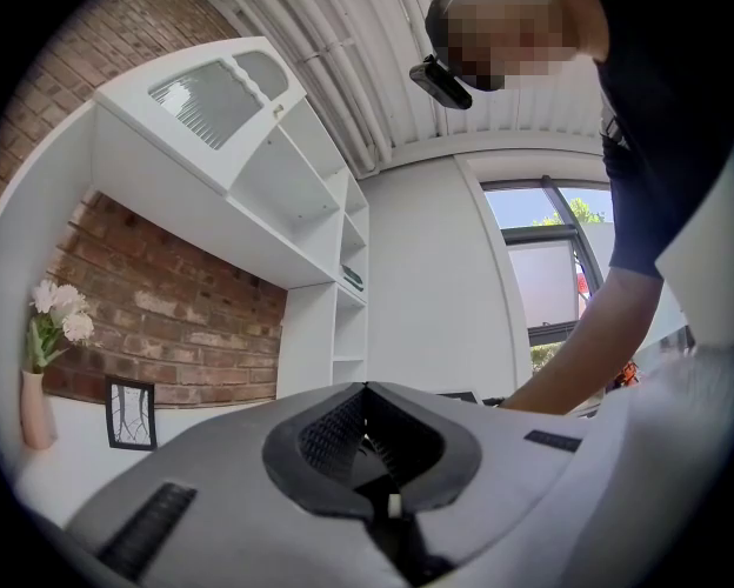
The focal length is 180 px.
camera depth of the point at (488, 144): 47.8 inches
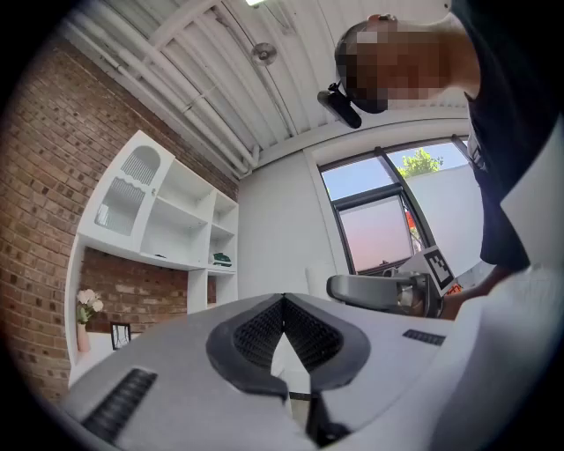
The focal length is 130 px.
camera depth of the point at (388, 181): 57.8 inches
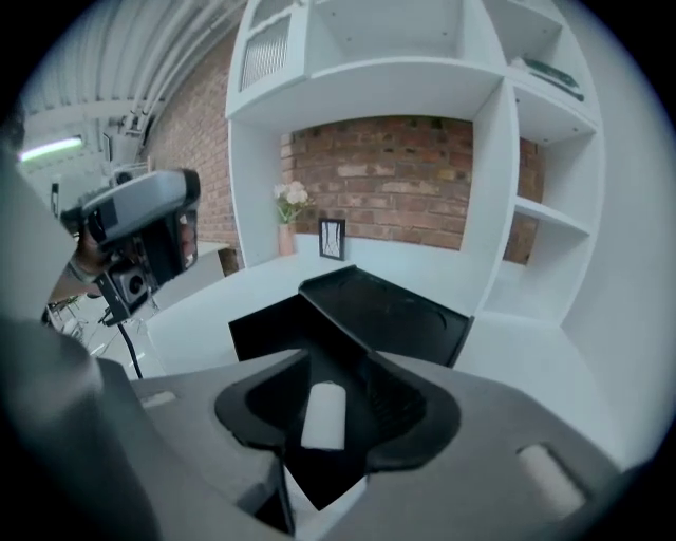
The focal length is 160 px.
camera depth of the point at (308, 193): 26.9 inches
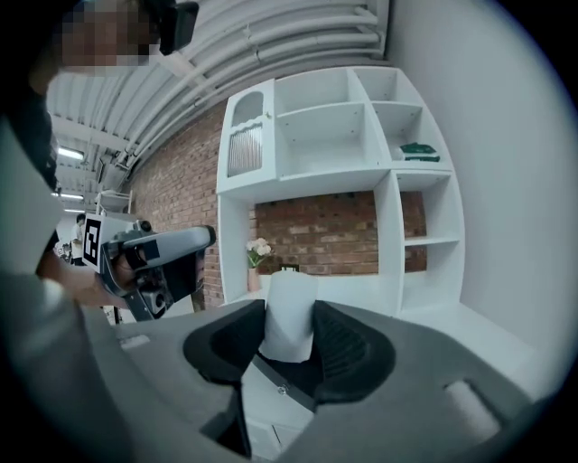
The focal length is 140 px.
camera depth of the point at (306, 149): 28.9 inches
